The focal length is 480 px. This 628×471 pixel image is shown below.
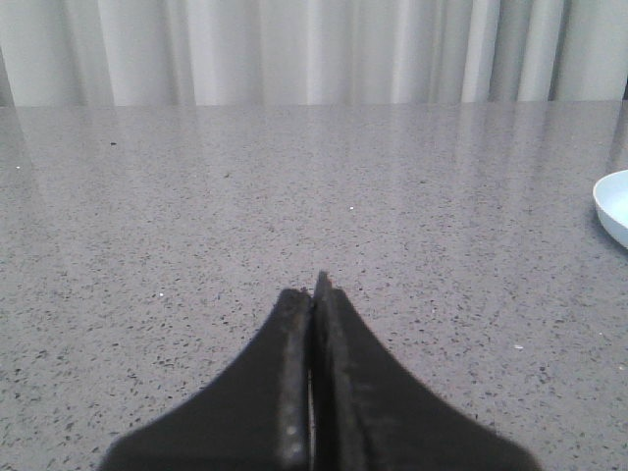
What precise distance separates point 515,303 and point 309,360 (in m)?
0.19

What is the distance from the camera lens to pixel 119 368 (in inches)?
8.75

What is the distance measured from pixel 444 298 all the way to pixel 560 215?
15.2cm

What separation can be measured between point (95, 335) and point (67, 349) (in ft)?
0.05

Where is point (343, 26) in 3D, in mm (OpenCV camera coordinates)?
(42, -274, 709)

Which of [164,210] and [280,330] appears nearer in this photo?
[280,330]

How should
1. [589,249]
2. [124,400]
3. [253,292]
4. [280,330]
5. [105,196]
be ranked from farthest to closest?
[105,196]
[589,249]
[253,292]
[124,400]
[280,330]

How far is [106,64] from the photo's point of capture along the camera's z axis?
713mm

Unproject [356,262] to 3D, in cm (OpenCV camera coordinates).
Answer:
(2.6, 3.1, 30.4)

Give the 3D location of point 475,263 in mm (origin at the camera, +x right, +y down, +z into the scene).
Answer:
(99, 31, 299)

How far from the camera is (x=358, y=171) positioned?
459 mm

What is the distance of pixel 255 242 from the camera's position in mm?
329

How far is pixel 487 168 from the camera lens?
0.46 meters

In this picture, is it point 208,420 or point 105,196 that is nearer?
point 208,420

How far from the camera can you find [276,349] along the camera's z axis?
0.09 m

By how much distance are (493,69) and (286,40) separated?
317mm

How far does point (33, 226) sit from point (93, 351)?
0.17 metres

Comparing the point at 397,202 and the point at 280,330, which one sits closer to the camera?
the point at 280,330

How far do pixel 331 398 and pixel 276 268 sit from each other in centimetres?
21.7

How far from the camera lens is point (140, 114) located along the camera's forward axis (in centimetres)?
69.2

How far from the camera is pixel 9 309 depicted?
0.870 feet

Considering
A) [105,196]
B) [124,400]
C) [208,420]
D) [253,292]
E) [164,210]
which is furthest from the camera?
[105,196]

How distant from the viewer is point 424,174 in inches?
17.59
